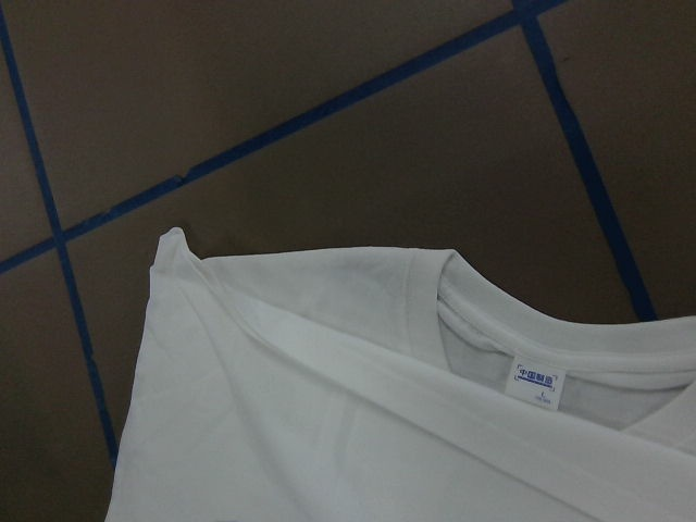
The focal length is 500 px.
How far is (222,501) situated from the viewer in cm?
35.9

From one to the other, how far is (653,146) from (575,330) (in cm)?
11.4

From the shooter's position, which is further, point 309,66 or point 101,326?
point 101,326

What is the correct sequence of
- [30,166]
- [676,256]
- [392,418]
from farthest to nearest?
[30,166], [392,418], [676,256]

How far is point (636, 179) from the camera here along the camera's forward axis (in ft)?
0.947

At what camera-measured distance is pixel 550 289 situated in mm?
300

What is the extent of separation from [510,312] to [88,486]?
0.352 m

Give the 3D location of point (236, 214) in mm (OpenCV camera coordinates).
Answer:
(-82, -33, 366)

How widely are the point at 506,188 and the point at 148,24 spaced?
11.99 inches

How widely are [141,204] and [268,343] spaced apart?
0.152 m

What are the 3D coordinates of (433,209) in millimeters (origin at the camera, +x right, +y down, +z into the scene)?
(54, -32, 324)

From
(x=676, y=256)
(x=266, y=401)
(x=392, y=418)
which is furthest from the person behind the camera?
(x=266, y=401)

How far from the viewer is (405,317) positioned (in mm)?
325

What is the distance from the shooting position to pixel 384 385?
1.075ft

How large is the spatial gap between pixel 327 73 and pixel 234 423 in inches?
10.05

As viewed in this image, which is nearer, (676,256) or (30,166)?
(676,256)

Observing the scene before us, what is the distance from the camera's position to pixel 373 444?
32.8cm

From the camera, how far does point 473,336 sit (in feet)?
1.025

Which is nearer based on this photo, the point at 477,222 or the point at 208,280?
the point at 477,222

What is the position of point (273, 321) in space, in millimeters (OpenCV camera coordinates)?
(-53, 43, 350)

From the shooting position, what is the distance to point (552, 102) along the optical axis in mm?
304

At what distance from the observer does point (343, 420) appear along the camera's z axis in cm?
33.5

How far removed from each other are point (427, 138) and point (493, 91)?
0.049 metres
